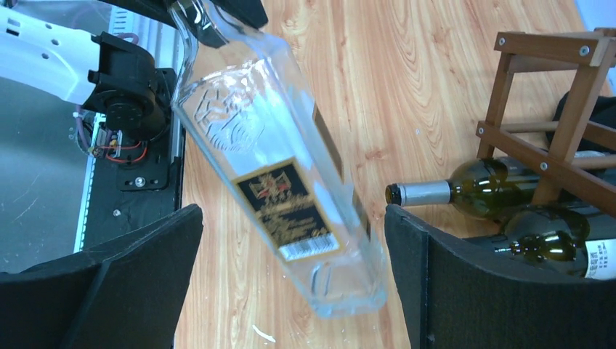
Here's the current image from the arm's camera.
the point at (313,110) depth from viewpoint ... 19.2 cm
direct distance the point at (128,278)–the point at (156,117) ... 37.7 cm
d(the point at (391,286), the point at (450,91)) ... 32.7 cm
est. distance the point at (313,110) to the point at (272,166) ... 4.6 cm
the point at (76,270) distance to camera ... 7.1 cm
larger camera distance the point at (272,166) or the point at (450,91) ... The point at (450,91)
